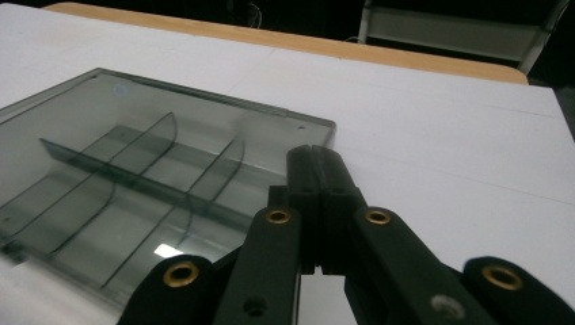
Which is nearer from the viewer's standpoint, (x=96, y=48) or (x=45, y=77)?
(x=45, y=77)

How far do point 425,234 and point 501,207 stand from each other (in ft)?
0.189

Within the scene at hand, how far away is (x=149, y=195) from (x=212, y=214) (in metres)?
0.046

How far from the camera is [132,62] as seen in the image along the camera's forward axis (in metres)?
0.332

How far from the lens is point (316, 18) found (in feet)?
5.073

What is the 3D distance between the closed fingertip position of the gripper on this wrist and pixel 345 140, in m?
0.125

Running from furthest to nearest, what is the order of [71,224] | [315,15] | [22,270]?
[315,15] → [71,224] → [22,270]

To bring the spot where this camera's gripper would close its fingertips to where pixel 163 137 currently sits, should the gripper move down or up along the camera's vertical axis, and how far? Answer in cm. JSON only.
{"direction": "up", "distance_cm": 2.6}

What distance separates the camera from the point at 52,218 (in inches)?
6.94

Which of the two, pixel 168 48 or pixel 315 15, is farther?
pixel 315 15

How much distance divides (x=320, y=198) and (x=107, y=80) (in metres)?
0.199

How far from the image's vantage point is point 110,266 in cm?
15.5

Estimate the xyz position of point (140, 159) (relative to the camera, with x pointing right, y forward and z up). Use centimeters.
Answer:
(-10.7, 21.5, 0.2)

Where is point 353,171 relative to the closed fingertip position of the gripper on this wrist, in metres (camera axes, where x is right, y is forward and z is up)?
(0.037, 0.093, 0.000)

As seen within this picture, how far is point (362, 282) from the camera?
0.067m

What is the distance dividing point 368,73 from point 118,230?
265 mm

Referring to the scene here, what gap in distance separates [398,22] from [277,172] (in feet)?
4.941

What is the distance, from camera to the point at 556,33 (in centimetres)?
124.7

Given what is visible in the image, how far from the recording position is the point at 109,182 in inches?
7.80

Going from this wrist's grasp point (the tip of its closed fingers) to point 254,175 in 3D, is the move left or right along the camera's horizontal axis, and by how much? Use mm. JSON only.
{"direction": "left", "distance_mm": 31}

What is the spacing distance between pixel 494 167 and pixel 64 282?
274mm

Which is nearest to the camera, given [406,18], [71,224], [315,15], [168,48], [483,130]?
[71,224]

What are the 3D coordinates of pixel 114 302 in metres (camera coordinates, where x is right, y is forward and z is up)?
(-0.083, 0.141, -0.068)

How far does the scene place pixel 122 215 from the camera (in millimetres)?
178

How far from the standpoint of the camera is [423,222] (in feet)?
0.572

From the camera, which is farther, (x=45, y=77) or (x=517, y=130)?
(x=45, y=77)

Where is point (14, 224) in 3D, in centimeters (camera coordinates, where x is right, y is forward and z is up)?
(-16.0, 17.2, -3.6)
